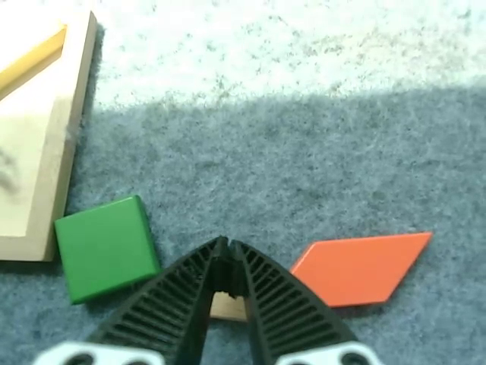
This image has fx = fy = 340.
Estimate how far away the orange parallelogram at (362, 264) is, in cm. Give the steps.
Actual size ≈ 2.5 cm
Opposite edges: (360, 238), (366, 304)
Size in the image = sqrt((366 - 360)^2 + (304 - 238)^2) = 66 px
Depth = focal length * actual size / size in the image = 340 * 2.5 / 66 = 12.9 cm
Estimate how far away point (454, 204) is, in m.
0.149
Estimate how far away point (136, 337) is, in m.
0.081
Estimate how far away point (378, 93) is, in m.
0.163
